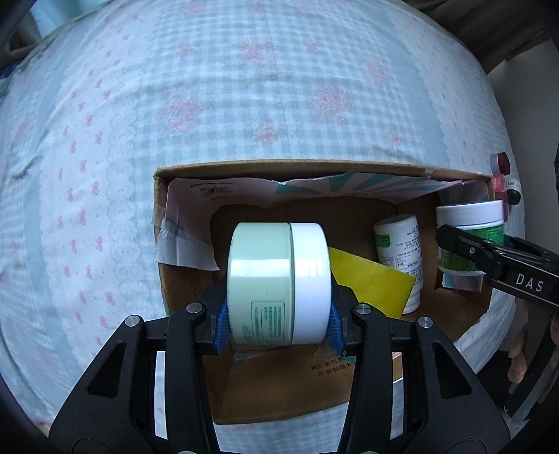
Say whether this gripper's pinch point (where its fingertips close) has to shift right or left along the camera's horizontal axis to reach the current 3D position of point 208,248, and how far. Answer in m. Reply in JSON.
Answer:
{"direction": "left", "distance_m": 0.055}

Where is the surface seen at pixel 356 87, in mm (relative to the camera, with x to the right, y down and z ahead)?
(98, -160, 227)

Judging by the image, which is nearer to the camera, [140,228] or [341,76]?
[140,228]

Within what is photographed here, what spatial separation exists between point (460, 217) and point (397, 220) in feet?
0.233

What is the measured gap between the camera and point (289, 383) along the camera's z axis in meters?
0.134

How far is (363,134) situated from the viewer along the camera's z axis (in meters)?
0.224

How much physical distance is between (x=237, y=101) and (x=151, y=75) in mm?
121

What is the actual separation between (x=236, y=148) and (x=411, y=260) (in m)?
0.204

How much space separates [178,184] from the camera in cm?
10.4

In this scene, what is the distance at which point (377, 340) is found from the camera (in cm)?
5.5

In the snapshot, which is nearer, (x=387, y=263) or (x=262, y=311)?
(x=262, y=311)

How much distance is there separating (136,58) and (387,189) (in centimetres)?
33.8

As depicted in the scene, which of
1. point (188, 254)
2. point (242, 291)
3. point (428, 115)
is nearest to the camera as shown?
point (242, 291)

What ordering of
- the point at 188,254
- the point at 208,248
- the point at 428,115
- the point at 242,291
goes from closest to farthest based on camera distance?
the point at 242,291 < the point at 188,254 < the point at 208,248 < the point at 428,115

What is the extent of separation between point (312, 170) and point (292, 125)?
11.8cm

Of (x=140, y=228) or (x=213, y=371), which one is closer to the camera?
(x=213, y=371)

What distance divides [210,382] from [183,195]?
0.127 meters

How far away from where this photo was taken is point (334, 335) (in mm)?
70

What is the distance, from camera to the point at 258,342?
0.078 metres

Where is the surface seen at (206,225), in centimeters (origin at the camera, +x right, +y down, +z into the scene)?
(-5.9, 0.9, 16.6)

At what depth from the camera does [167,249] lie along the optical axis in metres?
0.096

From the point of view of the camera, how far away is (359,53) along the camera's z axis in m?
0.234

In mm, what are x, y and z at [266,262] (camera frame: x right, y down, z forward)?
(-5, 18, 79)

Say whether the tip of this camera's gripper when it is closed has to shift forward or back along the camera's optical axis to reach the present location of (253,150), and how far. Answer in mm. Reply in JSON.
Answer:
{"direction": "forward", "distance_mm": 71}

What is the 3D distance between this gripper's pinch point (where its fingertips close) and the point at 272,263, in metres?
0.054

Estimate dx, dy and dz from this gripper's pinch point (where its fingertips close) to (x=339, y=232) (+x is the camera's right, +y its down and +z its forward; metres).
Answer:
(0.061, -0.016, 0.079)

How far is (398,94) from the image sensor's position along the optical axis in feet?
0.790
